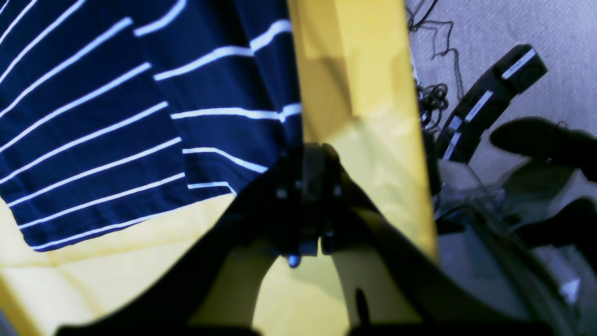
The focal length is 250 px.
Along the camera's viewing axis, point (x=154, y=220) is 22 cm out.
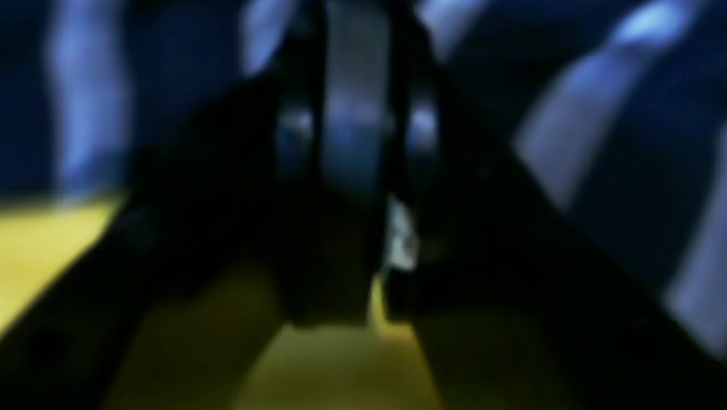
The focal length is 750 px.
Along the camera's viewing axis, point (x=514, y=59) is 13 cm out.
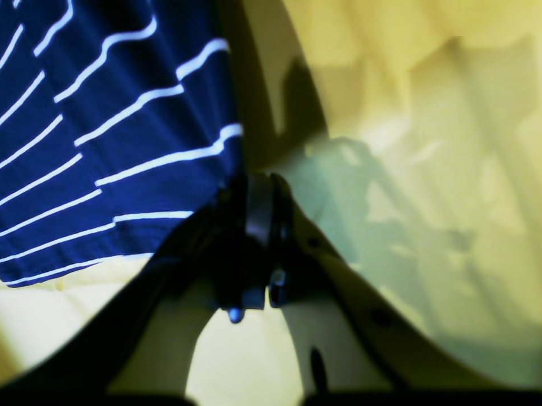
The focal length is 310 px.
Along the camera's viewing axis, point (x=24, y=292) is 33 cm out.
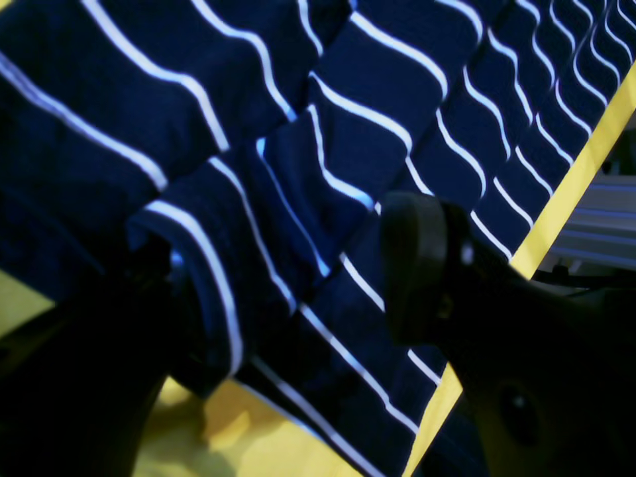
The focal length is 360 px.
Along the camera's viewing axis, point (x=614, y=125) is 28 cm out.
